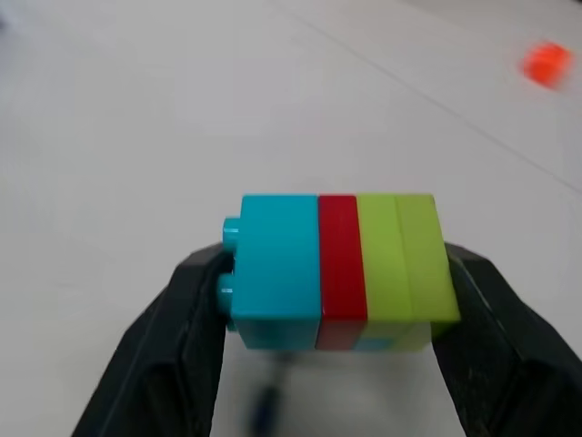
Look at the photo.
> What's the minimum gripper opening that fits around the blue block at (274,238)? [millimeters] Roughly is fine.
Probably around 18 mm.
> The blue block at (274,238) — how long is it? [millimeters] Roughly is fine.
I'd guess 38 mm.
